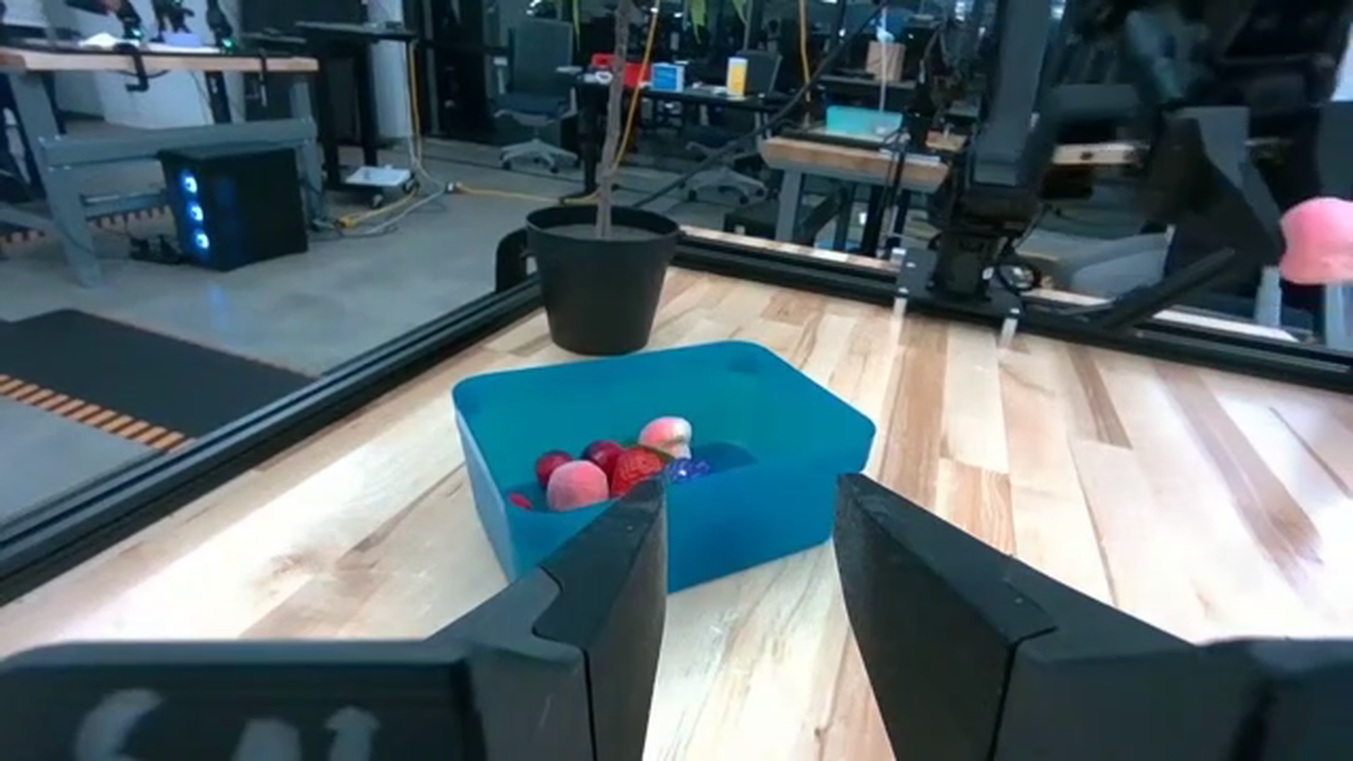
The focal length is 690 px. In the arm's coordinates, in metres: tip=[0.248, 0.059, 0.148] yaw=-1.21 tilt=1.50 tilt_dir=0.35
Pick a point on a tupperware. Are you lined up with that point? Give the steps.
Tupperware: pixel (740, 516)
Spot straight below the gripper: below the picture
Error right in the picture ≈ 0.029 m
Error up in the picture ≈ 0.171 m
Picture right, in the arm's axes = (cos(yaw), sin(yaw)) = (cos(-1.21), sin(-1.21)) = (0.353, -0.936)
Picture up, in the arm's axes = (-sin(yaw), cos(yaw)) = (0.936, 0.353)
Move = error right × picture right + error up × picture up = 0.029 × (0.353, -0.936) + 0.171 × (0.936, 0.353) = (0.170, 0.033) m
New position = tip + move = (0.248, 0.059) + (0.170, 0.033) = (0.418, 0.092) m
Length of the move = √(0.170² + 0.033²) = 0.173 m
Lined up (within 0.02 m)? 0.173 ≥ 0.02, so no
